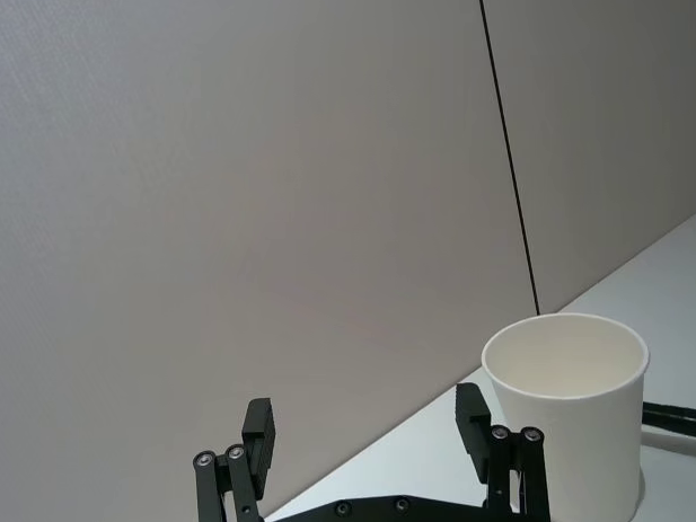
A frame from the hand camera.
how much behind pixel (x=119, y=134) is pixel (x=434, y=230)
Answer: about 136 millimeters
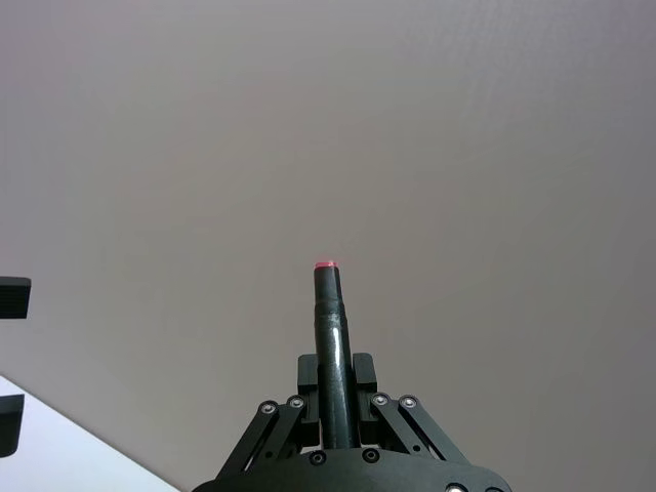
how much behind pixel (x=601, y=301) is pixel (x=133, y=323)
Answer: about 134 millimeters
